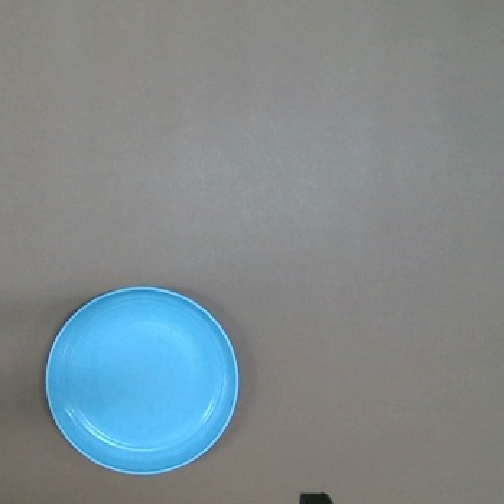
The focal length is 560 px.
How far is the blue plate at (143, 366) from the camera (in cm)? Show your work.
Real size ≈ 19.6 cm
Edges: (46, 380), (237, 380)
Size in the image = 237 - 46 = 191 px
Depth = focal length × real size / size in the image = 560 × 19.6 / 191 = 57.5 cm
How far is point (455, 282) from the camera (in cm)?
58.6
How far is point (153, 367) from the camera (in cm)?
59.1
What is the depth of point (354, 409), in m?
0.60
